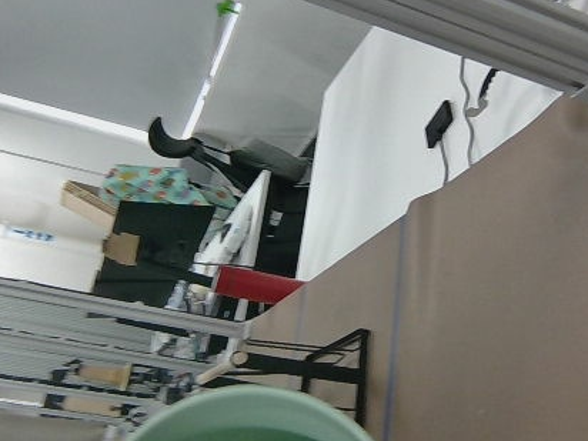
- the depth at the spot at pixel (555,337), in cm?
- 53.5cm.
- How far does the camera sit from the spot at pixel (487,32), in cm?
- 47.9cm.
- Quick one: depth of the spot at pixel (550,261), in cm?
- 56.4cm.
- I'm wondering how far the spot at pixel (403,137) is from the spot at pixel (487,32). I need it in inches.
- 29.8in.
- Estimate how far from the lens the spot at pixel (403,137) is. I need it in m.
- 1.234m.
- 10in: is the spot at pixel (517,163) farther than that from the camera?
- Yes.
